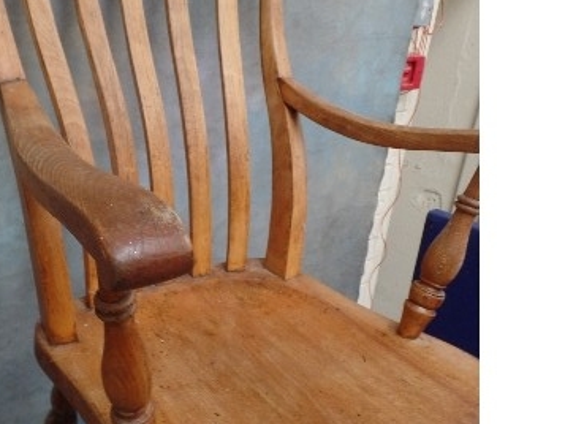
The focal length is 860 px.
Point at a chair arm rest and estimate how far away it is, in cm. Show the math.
Position in the image: (94, 201)
Edges: (0, 86), (170, 279)
Size in pixels = √((170 − 0)² + (279 − 86)²) = 257 px
True size ≈ 24.7 cm
Distance from the camera = focal length × true size ÷ size in pixels = 860 × 24.7 ÷ 257 = 82.7 cm
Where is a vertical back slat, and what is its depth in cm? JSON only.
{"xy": [43, 27], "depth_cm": 123.9}
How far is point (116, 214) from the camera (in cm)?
81.5
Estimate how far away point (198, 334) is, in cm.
129.2
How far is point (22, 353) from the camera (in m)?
1.61
